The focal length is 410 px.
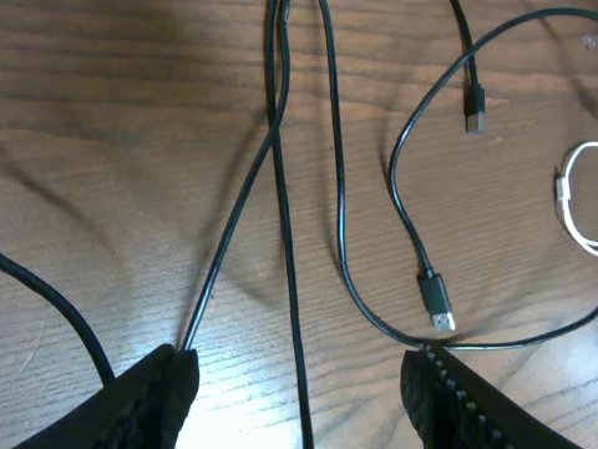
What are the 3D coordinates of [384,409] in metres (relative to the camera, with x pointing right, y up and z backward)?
(0.057, -0.123, -0.267)

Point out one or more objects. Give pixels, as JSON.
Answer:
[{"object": "black cable strand", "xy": [289, 250]}]

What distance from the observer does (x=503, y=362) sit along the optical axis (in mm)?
306

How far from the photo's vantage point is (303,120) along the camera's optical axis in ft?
0.825

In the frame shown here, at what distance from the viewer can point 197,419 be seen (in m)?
0.224

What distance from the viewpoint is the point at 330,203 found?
0.843ft

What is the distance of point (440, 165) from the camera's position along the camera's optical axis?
289 mm

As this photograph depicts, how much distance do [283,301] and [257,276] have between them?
0.022 meters

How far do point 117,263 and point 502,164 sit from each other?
279mm

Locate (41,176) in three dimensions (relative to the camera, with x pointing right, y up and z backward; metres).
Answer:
(-0.128, 0.024, -0.200)

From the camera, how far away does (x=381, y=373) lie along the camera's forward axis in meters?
0.267

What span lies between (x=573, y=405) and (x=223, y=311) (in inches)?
12.14

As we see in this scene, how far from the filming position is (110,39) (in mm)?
213

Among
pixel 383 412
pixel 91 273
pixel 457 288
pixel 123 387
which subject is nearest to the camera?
pixel 123 387

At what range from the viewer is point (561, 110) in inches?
13.19

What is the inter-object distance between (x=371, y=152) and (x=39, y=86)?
0.627 feet

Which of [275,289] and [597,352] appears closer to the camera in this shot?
[275,289]

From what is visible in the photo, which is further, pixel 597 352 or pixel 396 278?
pixel 597 352
